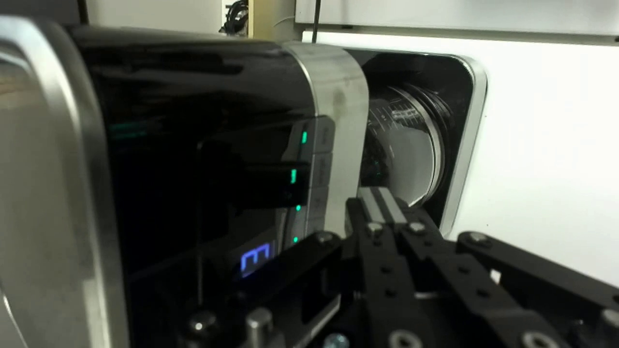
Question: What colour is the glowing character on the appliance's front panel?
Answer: The glowing character is blue.

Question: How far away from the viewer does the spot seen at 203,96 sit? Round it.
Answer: 0.11 m

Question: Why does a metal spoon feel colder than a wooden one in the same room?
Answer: Metal conducts heat away from your hand faster than wood does.

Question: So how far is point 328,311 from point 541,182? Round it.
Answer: 0.32 m

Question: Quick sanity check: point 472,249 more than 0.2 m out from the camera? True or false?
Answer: False

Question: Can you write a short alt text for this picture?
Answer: A robot gripper reaches towards a glossy appliance with lit indicators, next to a recess holding a round, clear object.

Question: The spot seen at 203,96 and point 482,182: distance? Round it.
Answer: 0.35 m

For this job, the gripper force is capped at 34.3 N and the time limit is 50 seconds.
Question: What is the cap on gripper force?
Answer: 34.3 N

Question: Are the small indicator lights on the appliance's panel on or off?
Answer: Several of the small indicator lights are on.

